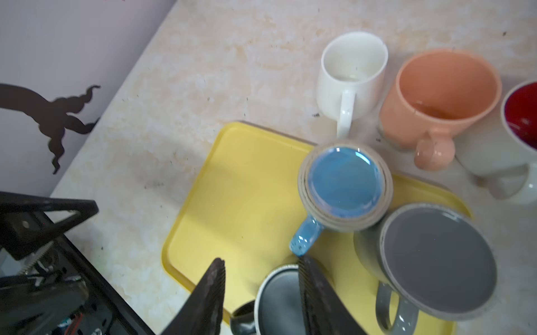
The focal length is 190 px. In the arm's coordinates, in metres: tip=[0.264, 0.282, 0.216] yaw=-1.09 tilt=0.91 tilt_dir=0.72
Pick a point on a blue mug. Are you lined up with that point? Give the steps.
Blue mug: pixel (344, 186)
Spot straight below the gripper: (291, 255)
Gap right in the picture: about 0.059 m
Gap up in the picture: about 0.056 m
Picture right, in the arm's axes = (cos(yaw), sin(yaw)) = (cos(-1.09), sin(-1.09)) = (0.462, -0.887)
Picture up, in the arm's axes = (-sin(yaw), cos(yaw)) = (0.887, 0.462)
Move = gap right * picture right + gap up * picture up = 0.059 * (0.462, -0.887) + 0.056 * (0.887, 0.462) = (0.077, -0.026) m
New position = tip + move = (0.264, 0.282) + (0.077, -0.026) = (0.341, 0.256) m
Distance to move = sqrt(0.077^2 + (-0.026)^2) = 0.081 m
Lined up (within 0.02 m)? 0.081 >= 0.02, so no
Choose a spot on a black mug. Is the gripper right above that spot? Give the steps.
Black mug: pixel (279, 304)
Spot straight below the gripper: (291, 255)
Gap right in the picture: about -0.014 m
Gap up in the picture: about -0.039 m
Picture right, in the arm's axes = (cos(yaw), sin(yaw)) = (cos(-1.09), sin(-1.09)) = (0.462, -0.887)
Picture up, in the arm's axes = (-sin(yaw), cos(yaw)) = (0.887, 0.462)
Move = gap right * picture right + gap up * picture up = -0.014 * (0.462, -0.887) + (-0.039) * (0.887, 0.462) = (-0.041, -0.006) m
New position = tip + move = (0.264, 0.282) + (-0.041, -0.006) = (0.223, 0.276) m
Distance to move = sqrt((-0.041)^2 + (-0.006)^2) = 0.041 m
Lined up (within 0.02 m)? 0.041 >= 0.02, so no
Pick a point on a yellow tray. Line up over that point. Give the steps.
Yellow tray: pixel (232, 179)
Spot straight below the gripper: (291, 255)
Gap right in the picture: about -0.108 m
Gap up in the picture: about 0.111 m
Picture right, in the arm's axes = (cos(yaw), sin(yaw)) = (cos(-1.09), sin(-1.09)) = (0.462, -0.887)
Picture up, in the arm's axes = (-sin(yaw), cos(yaw)) = (0.887, 0.462)
Move = gap right * picture right + gap up * picture up = -0.108 * (0.462, -0.887) + 0.111 * (0.887, 0.462) = (0.049, 0.147) m
New position = tip + move = (0.264, 0.282) + (0.049, 0.147) = (0.313, 0.429) m
Distance to move = sqrt(0.049^2 + 0.147^2) = 0.155 m
Lined up before moving (within 0.02 m)? 0.155 >= 0.02, so no
